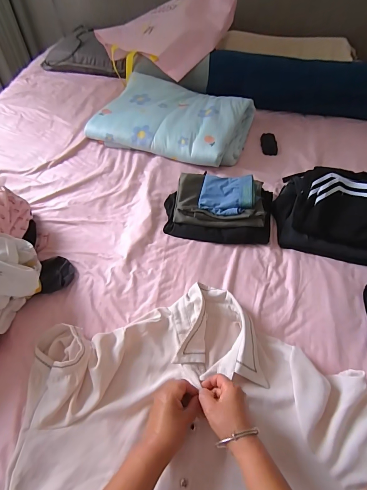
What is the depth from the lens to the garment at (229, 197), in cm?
75.3
